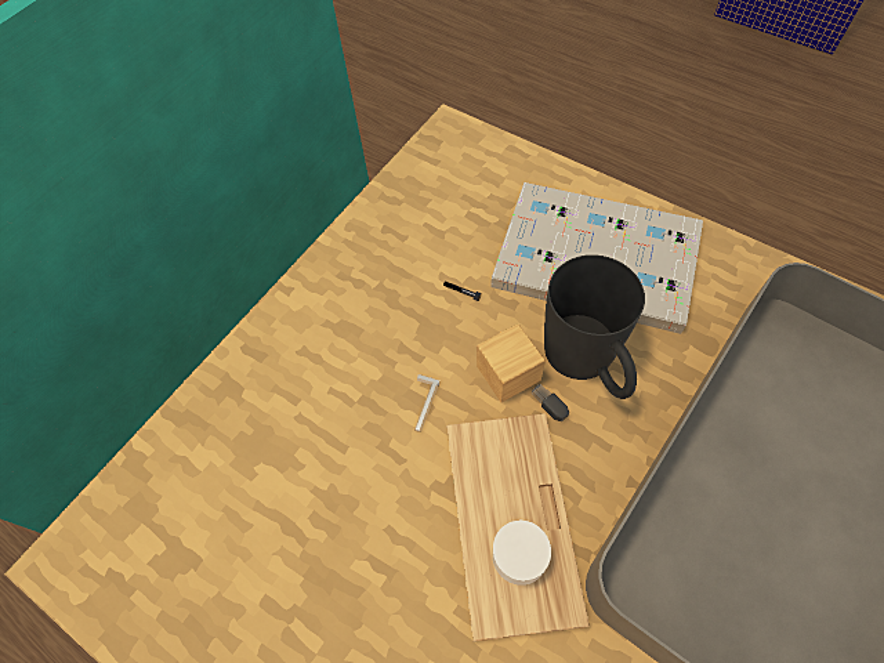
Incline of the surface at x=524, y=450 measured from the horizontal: 0°
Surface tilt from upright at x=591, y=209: 90°
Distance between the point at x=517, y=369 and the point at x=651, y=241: 221 mm
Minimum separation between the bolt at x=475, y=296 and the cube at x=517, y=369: 62 mm
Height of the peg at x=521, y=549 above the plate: 26 mm
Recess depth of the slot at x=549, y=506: 7 mm
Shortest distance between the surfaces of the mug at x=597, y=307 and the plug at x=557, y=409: 24 mm
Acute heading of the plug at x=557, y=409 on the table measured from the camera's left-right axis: 50°
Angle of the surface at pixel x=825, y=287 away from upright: 0°
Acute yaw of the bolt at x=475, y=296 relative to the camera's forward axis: 59°
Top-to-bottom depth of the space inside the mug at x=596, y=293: 92 mm
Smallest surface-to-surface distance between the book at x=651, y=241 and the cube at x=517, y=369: 60 mm
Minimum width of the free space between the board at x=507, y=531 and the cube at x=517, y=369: 19 mm
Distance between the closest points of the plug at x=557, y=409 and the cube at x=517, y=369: 5 mm
